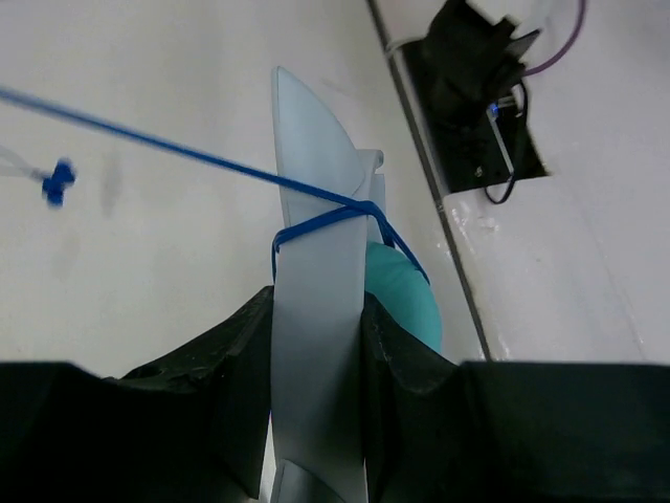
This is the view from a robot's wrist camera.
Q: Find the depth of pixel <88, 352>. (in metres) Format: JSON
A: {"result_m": 0.397}
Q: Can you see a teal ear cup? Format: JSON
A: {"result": true}
